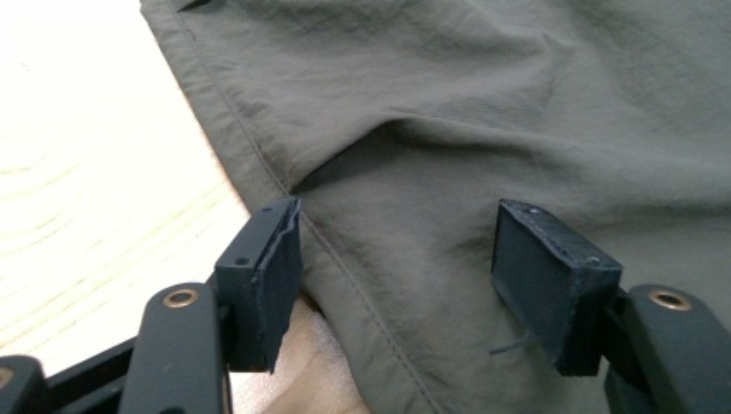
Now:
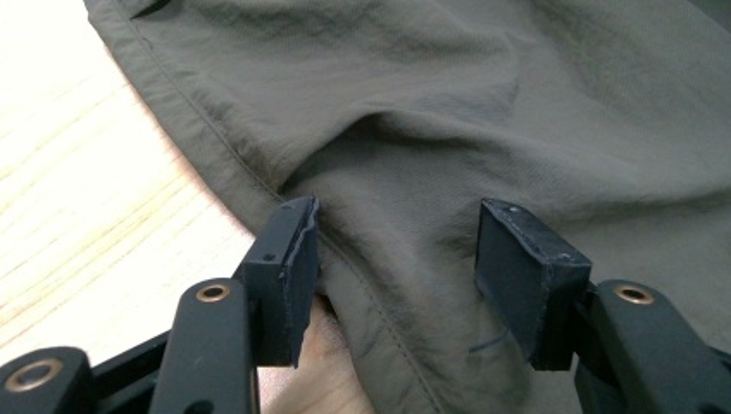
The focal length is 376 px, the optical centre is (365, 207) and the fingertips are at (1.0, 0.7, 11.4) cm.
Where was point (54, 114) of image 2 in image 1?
[116, 103]
